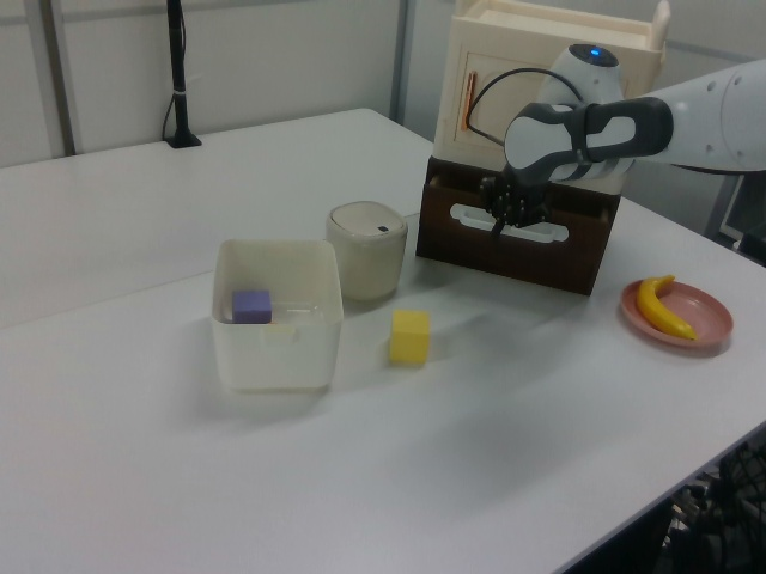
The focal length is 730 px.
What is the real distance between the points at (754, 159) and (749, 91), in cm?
6.6
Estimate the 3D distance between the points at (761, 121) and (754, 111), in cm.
1.2
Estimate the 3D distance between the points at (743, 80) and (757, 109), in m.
0.04
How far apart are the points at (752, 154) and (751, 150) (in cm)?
0.6
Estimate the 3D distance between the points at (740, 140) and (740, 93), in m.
0.04
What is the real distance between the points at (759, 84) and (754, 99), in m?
0.01
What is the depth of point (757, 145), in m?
0.69
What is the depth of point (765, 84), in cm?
67.5
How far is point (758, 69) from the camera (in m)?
0.69
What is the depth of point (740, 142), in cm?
70.5
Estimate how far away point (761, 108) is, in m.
0.67
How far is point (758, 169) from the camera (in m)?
0.72
